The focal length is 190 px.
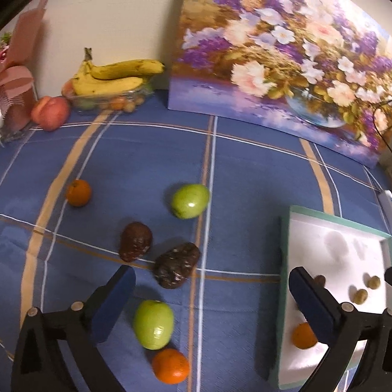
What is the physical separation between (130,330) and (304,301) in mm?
169

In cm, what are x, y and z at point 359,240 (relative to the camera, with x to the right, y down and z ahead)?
(29.5, 7.3, 22.9)

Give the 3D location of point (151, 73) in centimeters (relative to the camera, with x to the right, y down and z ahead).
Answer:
(-9.0, -24.0, 29.6)

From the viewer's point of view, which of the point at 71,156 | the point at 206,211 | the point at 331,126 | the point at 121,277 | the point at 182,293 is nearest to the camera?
the point at 121,277

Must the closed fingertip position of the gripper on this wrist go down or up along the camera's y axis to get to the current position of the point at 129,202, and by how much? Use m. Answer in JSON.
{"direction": "up", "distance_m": 0.038}

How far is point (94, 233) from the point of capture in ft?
0.655

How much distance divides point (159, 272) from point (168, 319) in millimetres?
45

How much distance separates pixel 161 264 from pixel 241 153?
214 millimetres

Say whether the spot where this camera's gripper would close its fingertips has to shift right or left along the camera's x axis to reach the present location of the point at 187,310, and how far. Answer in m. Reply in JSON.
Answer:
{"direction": "left", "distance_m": 0.020}

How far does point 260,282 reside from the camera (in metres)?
0.189

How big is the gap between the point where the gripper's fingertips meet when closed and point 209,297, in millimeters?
80

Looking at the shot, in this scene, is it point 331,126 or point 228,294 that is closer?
point 228,294

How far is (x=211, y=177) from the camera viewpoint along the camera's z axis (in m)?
0.259

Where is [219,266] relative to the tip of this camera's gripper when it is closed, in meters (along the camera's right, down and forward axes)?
(0.017, 0.034, 0.070)

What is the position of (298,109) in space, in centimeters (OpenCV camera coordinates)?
(20.6, -18.6, 31.1)

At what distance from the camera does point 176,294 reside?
17.5 centimetres

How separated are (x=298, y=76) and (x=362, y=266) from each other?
36.9 centimetres

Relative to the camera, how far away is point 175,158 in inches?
10.70

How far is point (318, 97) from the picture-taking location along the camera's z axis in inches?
11.08

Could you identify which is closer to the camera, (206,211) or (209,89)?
(206,211)

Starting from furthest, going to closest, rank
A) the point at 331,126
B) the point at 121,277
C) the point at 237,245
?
the point at 331,126 > the point at 237,245 > the point at 121,277

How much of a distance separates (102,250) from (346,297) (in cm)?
34.1

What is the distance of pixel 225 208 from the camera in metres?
0.236

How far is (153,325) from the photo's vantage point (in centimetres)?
12.9

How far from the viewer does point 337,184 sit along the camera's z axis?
29.0 cm

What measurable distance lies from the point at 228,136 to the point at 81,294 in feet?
1.067

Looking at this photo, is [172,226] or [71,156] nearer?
[172,226]
